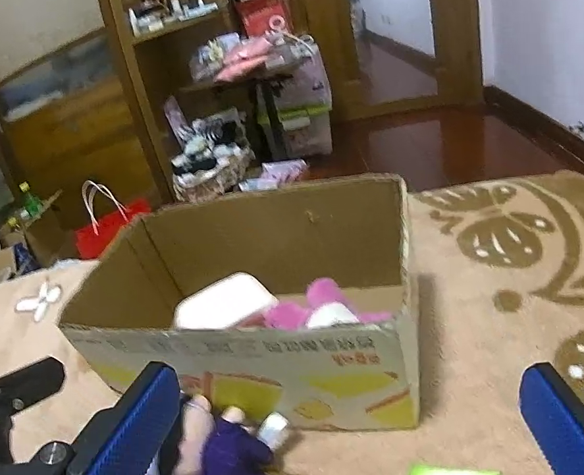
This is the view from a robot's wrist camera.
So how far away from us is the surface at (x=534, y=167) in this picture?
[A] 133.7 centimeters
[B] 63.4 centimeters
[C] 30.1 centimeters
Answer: A
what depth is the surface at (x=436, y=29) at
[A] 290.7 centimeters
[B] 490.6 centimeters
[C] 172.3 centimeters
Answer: C
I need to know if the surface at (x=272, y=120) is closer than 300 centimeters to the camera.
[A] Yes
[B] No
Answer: A
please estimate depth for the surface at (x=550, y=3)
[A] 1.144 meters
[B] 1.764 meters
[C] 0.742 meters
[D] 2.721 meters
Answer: A
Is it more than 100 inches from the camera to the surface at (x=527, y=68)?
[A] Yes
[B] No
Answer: B
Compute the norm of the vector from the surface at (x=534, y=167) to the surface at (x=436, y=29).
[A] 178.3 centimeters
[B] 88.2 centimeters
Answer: B
